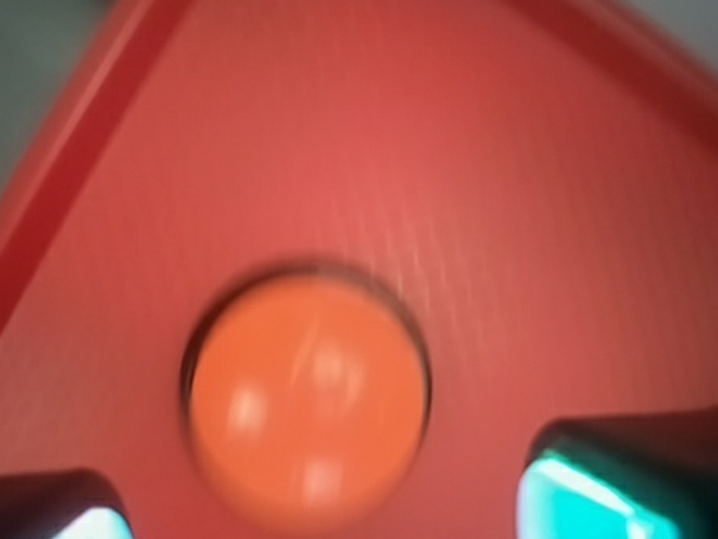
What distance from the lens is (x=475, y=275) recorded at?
200mm

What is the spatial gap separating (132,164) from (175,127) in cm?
2.1

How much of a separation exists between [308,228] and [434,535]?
12.3cm

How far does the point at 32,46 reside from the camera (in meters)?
0.19

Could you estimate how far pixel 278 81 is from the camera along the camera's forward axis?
0.20m

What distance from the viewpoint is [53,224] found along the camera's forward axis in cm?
18.1

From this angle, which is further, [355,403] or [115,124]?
[115,124]

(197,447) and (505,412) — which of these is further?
(505,412)

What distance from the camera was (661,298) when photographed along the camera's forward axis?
0.681 ft

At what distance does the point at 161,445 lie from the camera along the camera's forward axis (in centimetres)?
18.0

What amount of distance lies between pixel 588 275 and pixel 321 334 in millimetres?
113

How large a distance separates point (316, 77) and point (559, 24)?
0.10 meters

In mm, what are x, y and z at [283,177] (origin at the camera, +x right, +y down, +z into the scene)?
(-28, -34, 196)

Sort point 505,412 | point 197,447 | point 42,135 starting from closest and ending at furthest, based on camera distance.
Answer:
point 197,447, point 42,135, point 505,412

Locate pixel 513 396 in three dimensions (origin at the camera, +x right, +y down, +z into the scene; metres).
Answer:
(0.059, 0.048, 0.197)

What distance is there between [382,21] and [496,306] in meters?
0.12

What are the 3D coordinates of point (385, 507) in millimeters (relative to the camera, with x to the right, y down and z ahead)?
(10, 87, 186)

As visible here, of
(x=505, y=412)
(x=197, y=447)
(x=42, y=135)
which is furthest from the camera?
(x=505, y=412)

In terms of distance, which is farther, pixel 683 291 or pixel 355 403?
pixel 683 291

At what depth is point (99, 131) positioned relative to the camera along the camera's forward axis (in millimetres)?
184

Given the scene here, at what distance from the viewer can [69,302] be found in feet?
0.60

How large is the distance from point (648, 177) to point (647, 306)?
5.1 centimetres

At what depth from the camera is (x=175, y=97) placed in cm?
19.4
